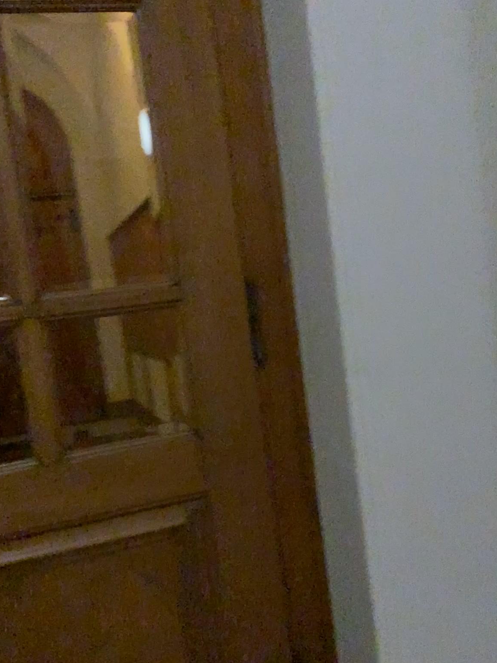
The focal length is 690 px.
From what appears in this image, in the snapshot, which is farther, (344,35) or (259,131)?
(259,131)

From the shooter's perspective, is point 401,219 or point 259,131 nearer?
point 401,219

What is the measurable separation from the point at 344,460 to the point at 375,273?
1.43 ft

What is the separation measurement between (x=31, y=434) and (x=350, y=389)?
2.42 ft

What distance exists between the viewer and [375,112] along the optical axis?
1573mm

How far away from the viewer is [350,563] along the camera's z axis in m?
1.64

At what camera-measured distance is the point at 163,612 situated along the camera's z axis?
5.55ft

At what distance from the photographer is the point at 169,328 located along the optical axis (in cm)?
168

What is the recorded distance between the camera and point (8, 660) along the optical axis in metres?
1.57

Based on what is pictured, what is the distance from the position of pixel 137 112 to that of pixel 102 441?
788 millimetres

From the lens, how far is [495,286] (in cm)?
169

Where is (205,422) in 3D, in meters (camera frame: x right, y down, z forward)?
(-0.11, 0.23, 1.71)

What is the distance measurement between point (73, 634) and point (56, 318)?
0.75 meters

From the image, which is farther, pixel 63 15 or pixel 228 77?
pixel 228 77

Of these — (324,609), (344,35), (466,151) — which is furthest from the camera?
(324,609)

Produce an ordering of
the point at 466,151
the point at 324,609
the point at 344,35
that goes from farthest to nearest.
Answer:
the point at 324,609, the point at 466,151, the point at 344,35

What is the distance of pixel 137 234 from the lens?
1.67 metres

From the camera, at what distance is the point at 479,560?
1.70 m

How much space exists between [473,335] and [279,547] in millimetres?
732

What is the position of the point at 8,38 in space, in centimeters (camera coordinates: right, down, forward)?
(-54, -66, 157)

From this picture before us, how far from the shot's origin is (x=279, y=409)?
1782mm

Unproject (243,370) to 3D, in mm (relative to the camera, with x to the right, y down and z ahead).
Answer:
(-11, 99, 1750)

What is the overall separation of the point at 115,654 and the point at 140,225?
1.04 metres
